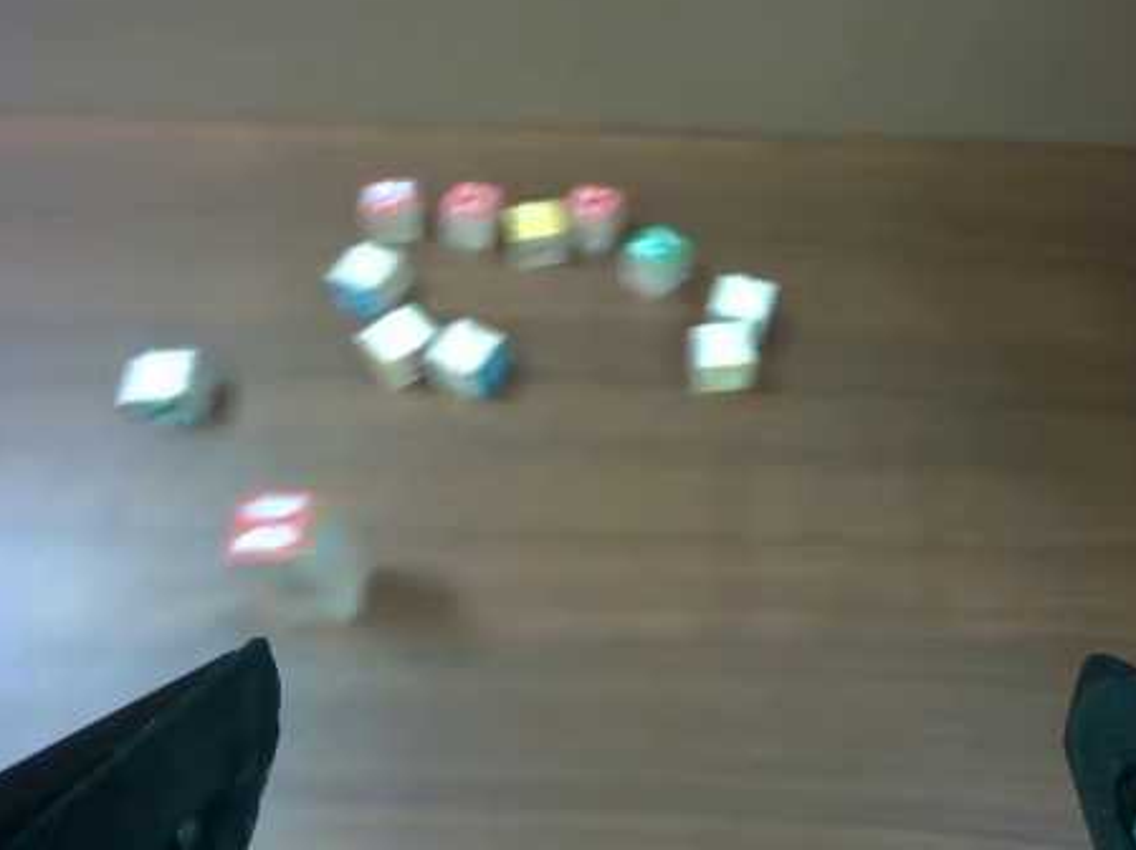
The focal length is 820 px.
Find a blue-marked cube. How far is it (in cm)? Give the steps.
Location: (368, 279)
Endpoints: (343, 309), (394, 249)
Size in the image = sqrt((394 - 343)**2 + (309 - 249)**2) = 79 px
True size ~ 5.1 cm
Depth = focal length * true size / size in the image = 820 * 5.1 / 79 = 52.9 cm
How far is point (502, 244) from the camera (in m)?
0.560
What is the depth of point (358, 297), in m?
0.508
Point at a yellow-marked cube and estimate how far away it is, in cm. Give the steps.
Location: (537, 221)
Endpoints: (507, 234), (573, 234)
Size in the image = 573 - 507 = 66 px
True size ~ 4.2 cm
Depth = focal length * true size / size in the image = 820 * 4.2 / 66 = 52.2 cm
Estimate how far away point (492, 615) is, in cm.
42.6
